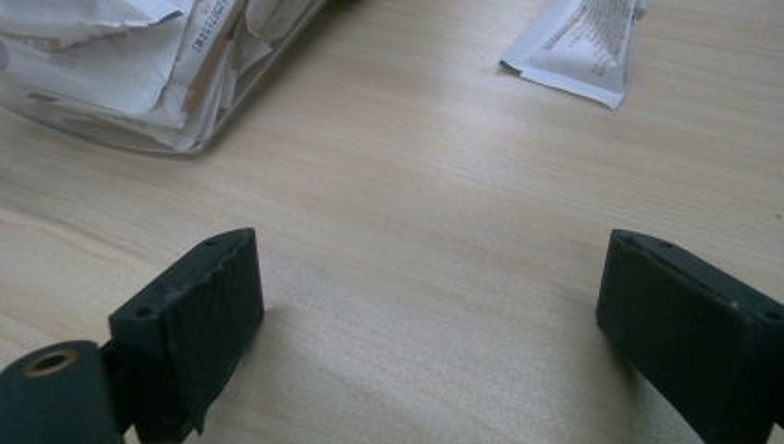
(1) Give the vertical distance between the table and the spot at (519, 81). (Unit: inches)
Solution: 0.0
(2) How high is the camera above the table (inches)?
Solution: 3.8
